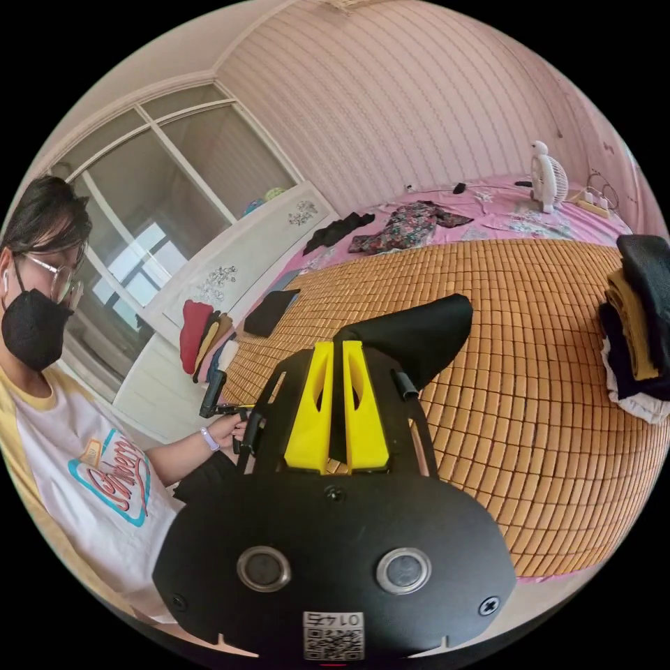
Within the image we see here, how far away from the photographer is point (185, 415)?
117.8 cm

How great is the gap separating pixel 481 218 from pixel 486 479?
0.924 m

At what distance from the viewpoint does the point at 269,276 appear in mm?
1384

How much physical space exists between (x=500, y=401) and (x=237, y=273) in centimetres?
149.3

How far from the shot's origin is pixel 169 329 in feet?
3.189

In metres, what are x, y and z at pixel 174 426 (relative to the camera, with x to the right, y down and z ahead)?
(-1.217, 0.639, 1.106)

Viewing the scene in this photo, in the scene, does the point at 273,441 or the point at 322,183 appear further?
the point at 322,183

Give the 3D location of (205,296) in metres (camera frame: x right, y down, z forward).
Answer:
(-0.856, -0.298, 1.109)

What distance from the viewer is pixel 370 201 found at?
1579mm

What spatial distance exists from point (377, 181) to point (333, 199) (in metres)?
0.495

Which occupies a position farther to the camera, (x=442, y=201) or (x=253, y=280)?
(x=253, y=280)

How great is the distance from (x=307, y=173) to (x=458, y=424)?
2.238 meters

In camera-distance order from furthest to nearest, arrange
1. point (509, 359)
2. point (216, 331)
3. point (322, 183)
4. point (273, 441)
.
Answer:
point (322, 183) > point (216, 331) > point (509, 359) > point (273, 441)

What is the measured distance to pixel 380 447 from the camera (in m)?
0.061

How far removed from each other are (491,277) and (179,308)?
60.09 inches

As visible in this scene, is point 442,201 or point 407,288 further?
point 442,201

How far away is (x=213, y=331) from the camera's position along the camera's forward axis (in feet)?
2.764

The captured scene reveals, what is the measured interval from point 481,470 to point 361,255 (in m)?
0.936

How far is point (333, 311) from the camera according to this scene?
2.354ft

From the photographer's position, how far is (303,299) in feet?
3.064

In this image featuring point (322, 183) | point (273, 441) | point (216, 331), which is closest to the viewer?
point (273, 441)

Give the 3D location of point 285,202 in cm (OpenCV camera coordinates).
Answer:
(-43.0, -118.4, 140.0)

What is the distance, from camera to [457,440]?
25.0 centimetres
